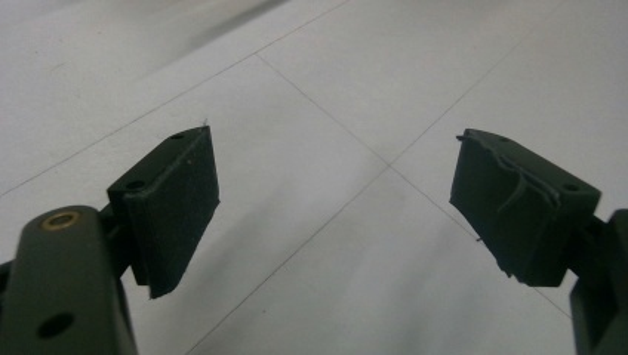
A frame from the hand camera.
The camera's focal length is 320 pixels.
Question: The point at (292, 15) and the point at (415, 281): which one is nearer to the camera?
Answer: point at (415, 281)

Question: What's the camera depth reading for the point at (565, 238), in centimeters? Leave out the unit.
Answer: 6.2

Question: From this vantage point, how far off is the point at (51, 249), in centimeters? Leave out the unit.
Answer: 6.1

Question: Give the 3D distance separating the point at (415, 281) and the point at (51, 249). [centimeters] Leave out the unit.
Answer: 10.7

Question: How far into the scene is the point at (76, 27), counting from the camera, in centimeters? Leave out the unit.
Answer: 16.7

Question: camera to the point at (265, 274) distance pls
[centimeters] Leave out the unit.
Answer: 11.4

